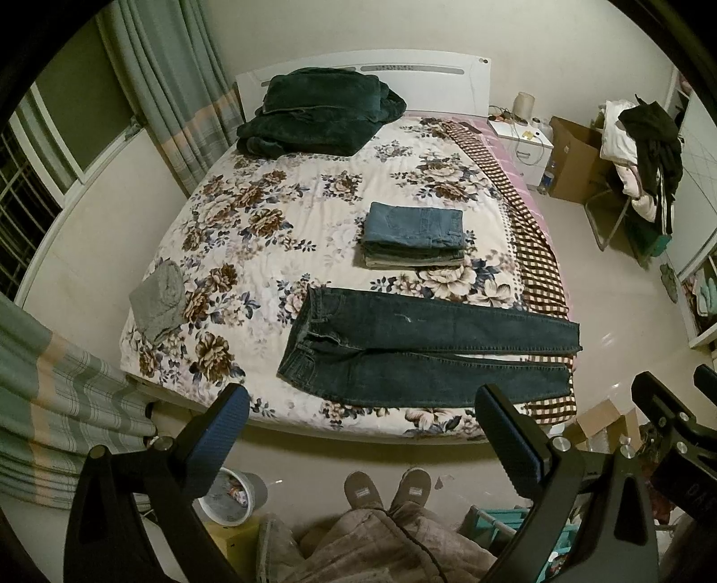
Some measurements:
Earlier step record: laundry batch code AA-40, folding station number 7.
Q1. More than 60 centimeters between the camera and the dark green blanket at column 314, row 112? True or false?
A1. True.

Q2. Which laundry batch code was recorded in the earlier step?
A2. The recorded laundry batch code was AA-40.

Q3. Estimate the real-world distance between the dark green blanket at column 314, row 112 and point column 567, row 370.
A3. Approximately 156.2 centimeters.

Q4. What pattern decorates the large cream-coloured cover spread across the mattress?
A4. A floral pattern

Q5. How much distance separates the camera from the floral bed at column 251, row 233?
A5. I'd estimate 99.1 centimeters.

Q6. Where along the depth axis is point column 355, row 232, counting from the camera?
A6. The camera is 94.5 centimeters from point column 355, row 232.

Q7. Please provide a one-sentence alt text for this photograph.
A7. A bedroom is viewed from above, with garments laid out on a bed and gripper jaws visible in the foreground.

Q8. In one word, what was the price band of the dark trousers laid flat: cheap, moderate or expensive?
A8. Indeterminable

